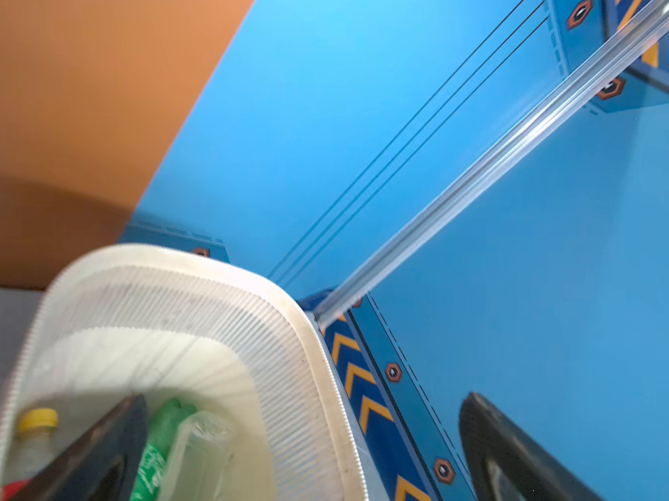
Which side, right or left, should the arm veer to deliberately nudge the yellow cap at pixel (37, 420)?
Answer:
left
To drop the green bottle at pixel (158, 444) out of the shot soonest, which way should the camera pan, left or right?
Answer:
right
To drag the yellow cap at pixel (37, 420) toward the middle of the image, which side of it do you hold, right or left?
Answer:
right
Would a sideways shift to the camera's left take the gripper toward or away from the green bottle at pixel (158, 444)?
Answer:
toward
